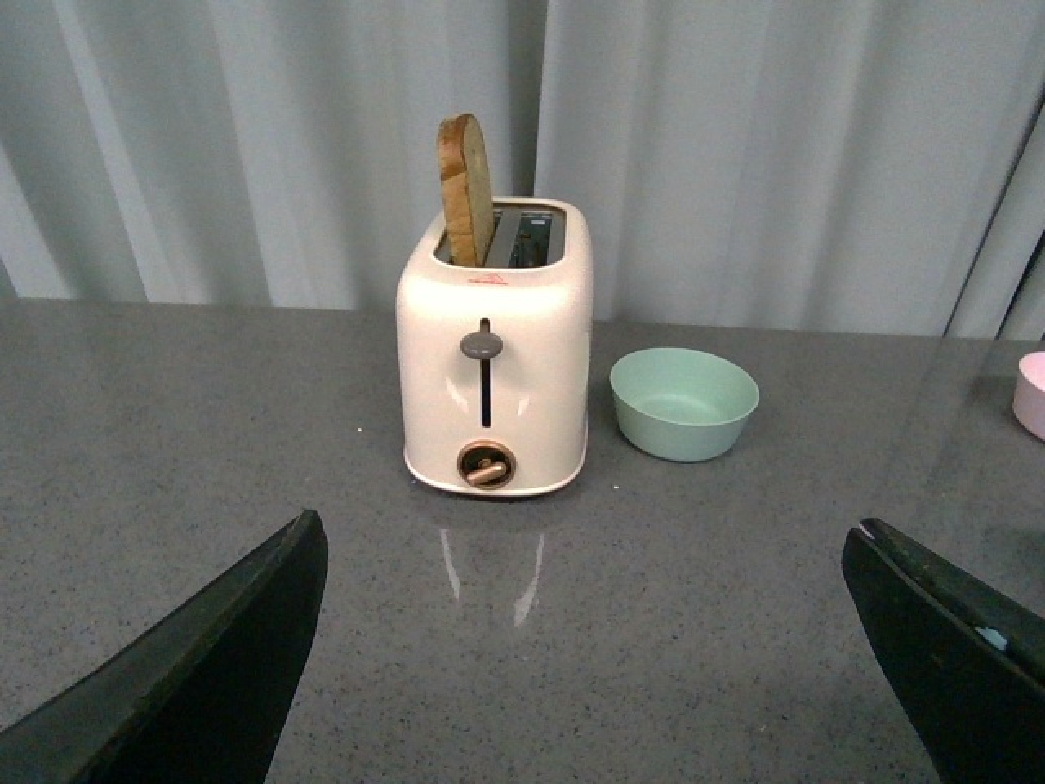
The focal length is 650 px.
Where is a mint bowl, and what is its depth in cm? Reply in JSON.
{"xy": [683, 400], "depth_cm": 58.4}
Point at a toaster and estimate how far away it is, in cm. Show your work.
Location: (495, 335)
Opposite edges: (399, 347), (590, 347)
Size in the image = 590 - 399 = 191 px
True size: about 12.1 cm
Depth = focal length * true size / size in the image = 650 * 12.1 / 191 = 41.2 cm
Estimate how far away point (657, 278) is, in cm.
71.1
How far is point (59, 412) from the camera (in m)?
0.57
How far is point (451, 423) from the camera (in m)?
0.42
